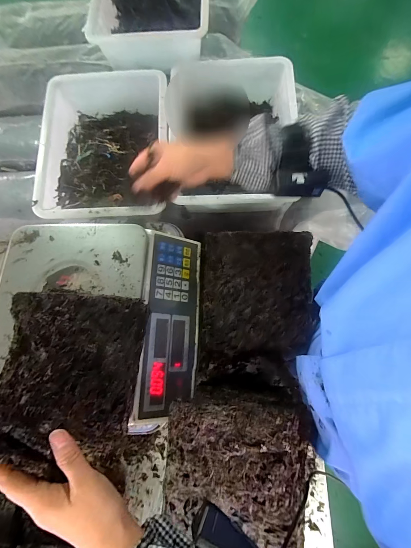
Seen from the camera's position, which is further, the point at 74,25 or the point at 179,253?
the point at 74,25

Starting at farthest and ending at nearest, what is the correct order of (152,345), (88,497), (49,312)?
(152,345), (49,312), (88,497)

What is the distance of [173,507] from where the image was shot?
35.7 centimetres

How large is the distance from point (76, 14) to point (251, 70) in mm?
571

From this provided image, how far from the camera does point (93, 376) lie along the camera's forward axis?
1.195 feet

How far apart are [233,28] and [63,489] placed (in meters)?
1.084

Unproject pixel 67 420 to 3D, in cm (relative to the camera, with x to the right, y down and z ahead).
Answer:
(-17.8, 19.0, 35.2)

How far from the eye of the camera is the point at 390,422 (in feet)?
0.614

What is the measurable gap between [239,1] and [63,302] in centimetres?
93.2

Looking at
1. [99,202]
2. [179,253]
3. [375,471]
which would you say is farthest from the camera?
[99,202]

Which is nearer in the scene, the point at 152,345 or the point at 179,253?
the point at 152,345

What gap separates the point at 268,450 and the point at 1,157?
913 mm

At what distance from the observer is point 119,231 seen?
0.469 meters

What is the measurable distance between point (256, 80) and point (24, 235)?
616mm

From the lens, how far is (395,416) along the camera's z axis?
0.600 ft

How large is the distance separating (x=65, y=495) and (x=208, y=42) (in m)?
0.959

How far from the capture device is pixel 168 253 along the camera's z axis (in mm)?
507

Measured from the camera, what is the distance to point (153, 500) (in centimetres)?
57.6

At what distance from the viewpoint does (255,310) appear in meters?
0.454

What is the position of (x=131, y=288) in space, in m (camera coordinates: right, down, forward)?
(-0.121, 0.024, 0.447)

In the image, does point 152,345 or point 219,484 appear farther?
point 152,345

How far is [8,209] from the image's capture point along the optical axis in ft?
2.248

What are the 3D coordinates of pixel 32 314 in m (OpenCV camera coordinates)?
(-0.245, 0.058, 0.384)
